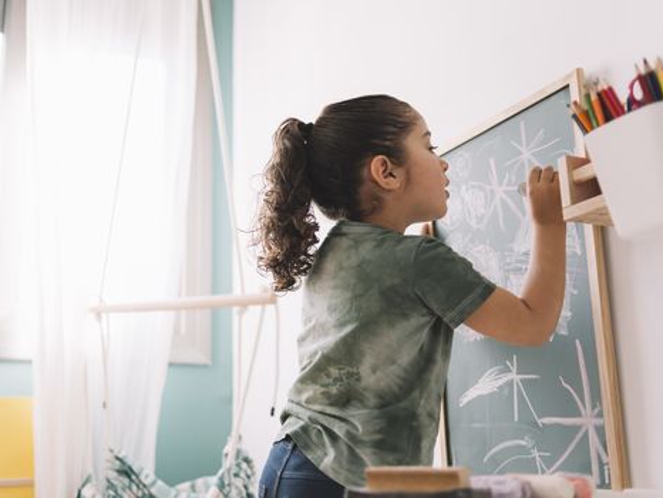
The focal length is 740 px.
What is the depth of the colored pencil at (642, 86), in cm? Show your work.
Edges: (643, 61), (646, 104)
Physical span across the view: about 3.7 cm
Span in the image = sqrt((646 - 643)^2 + (104 - 61)^2) = 43 px
Depth = focal length * physical span / span in the image = 740 * 3.7 / 43 = 63.7 cm
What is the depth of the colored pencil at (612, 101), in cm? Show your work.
Edges: (606, 84), (620, 116)
Physical span across the view: about 3.2 cm
Span in the image = sqrt((620 - 606)^2 + (116 - 84)^2) = 35 px
Depth = focal length * physical span / span in the image = 740 * 3.2 / 35 = 67.7 cm
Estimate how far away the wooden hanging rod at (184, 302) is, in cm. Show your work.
Edges: (89, 311), (277, 297)
Physical span across the view: about 39.1 cm
Span in the image = sqrt((277 - 89)^2 + (311 - 297)^2) = 189 px
Depth = focal length * physical span / span in the image = 740 * 39.1 / 189 = 153.1 cm
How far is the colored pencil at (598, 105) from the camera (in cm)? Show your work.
Edges: (592, 90), (603, 125)
Physical span across the view: about 3.4 cm
Span in the image = sqrt((603 - 592)^2 + (125 - 90)^2) = 37 px
Depth = focal length * physical span / span in the image = 740 * 3.4 / 37 = 68.0 cm
